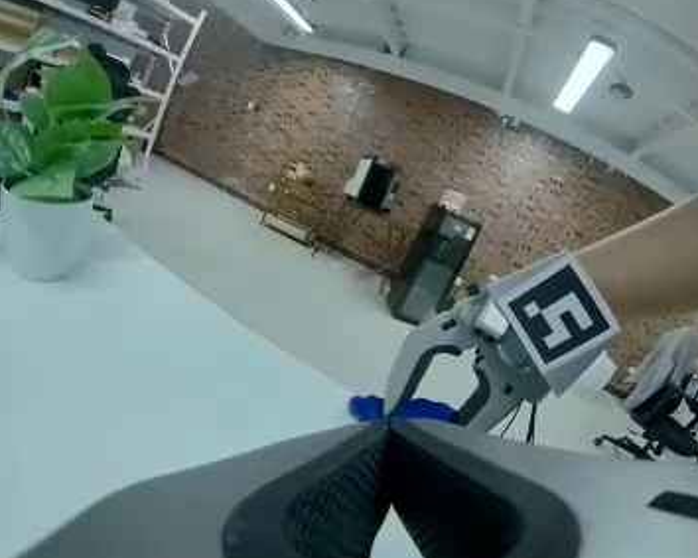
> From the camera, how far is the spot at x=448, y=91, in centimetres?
305.7
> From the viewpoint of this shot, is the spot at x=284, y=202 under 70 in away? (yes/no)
No
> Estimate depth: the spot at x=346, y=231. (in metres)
3.647
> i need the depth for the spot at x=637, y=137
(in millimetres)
2151
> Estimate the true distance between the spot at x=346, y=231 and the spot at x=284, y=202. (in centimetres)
93.4
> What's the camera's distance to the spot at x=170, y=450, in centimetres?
16.7
